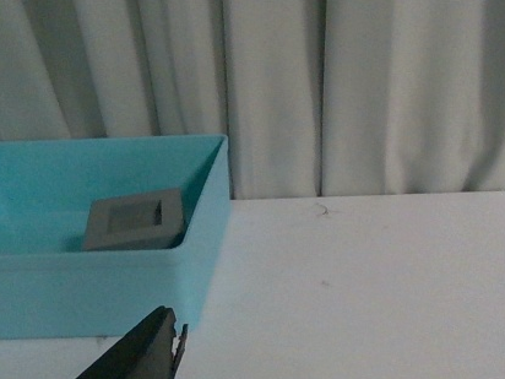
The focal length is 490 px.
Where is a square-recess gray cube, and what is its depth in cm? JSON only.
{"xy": [142, 220], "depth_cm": 47.9}
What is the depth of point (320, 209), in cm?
63.8
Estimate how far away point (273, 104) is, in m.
0.583
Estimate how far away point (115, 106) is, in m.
0.569
